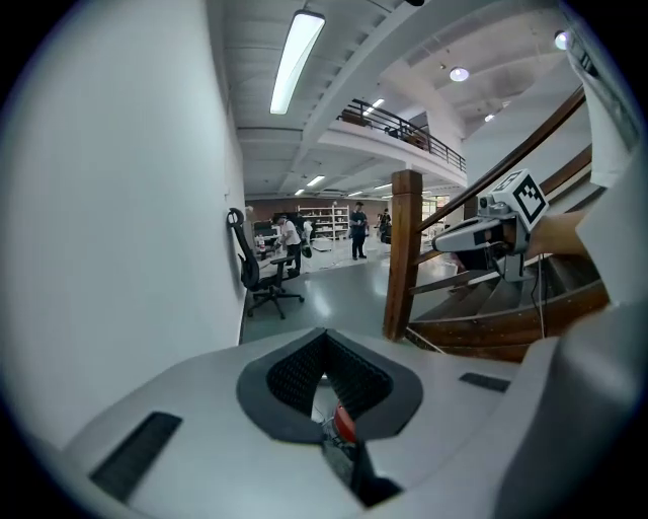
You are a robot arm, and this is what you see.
Which is nearer to us in this shot, point (282, 277) or point (273, 206)? Tell me briefly.
Should be point (282, 277).
Distance of point (229, 240) from the lens? Answer in a sentence.
I'd estimate 1.35 meters.
What depth does the camera see point (401, 154) at? Tell me briefly.
Roughly 2.84 meters.
Please verify whether the lens is less than 8.4 meters from point (306, 199).
yes
how far point (306, 199) from point (229, 240)
Tell me briefly.
About 4.40 meters.
distance camera point (427, 336)
Tell me briefly.
Roughly 0.95 meters from the viewpoint.
Please report the distance between the lens and point (431, 134). Tell me briefly.
3.45 meters, roughly.
how far away is point (431, 134) from point (282, 277)
Tell me briefly.
Roughly 5.99 meters.
